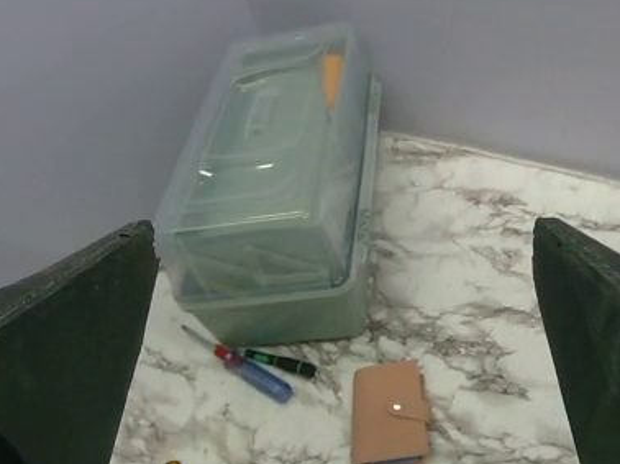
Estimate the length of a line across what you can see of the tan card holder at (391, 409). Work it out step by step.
Real size ≈ 8.1 cm
Edge pixels: (353, 416), (430, 416)
Size in the image = 430 - 353 = 77 px
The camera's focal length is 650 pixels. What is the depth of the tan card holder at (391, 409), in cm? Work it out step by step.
Depth = focal length * real size / size in the image = 650 * 8.1 / 77 = 68.4 cm
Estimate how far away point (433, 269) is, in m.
0.81
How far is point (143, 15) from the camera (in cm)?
89.9
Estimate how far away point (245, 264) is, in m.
0.69
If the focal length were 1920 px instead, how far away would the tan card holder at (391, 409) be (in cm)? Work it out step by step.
Depth = focal length * real size / size in the image = 1920 * 8.1 / 77 = 202.0 cm
